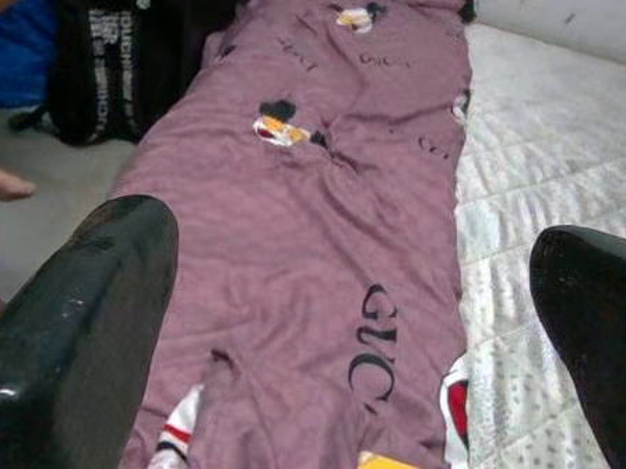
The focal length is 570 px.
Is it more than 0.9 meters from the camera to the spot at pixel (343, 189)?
nope
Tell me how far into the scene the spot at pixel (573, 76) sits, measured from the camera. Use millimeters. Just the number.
1191
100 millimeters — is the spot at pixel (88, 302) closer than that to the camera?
yep
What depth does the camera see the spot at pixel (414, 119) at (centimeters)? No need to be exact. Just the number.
85
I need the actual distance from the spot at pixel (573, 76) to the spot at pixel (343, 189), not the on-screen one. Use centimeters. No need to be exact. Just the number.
78
